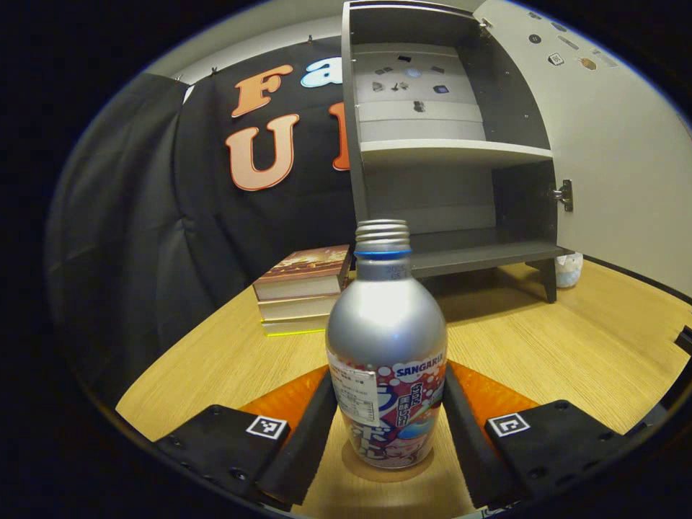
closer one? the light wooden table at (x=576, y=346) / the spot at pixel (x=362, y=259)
The spot at pixel (x=362, y=259) is the nearer one.

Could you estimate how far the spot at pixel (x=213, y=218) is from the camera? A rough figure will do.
That's 34 in.

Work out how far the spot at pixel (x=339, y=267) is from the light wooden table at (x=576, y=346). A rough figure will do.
It comes to 18 in.

